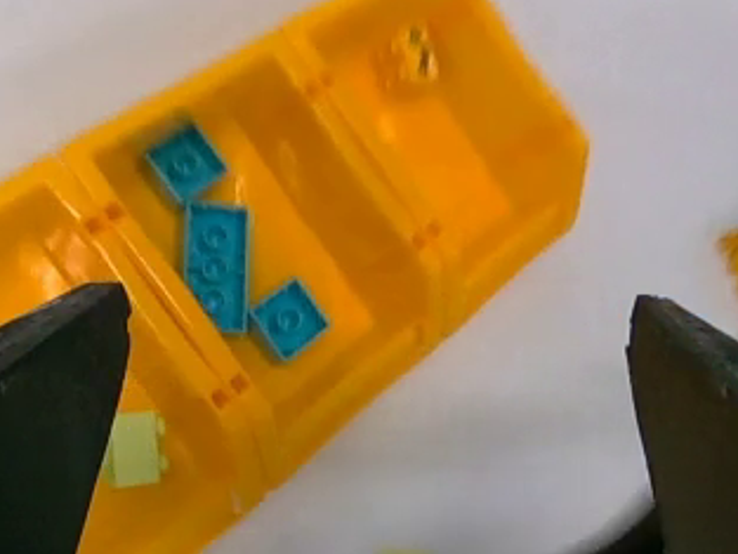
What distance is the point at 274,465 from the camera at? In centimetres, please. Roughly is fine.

43 centimetres.

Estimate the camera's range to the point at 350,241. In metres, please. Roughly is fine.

0.48 metres.

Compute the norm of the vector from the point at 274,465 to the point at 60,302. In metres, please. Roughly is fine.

0.30 metres.

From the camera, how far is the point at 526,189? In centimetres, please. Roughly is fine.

54 centimetres.

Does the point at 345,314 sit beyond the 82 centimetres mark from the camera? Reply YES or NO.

NO.

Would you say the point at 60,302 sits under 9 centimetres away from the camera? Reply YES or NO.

NO.

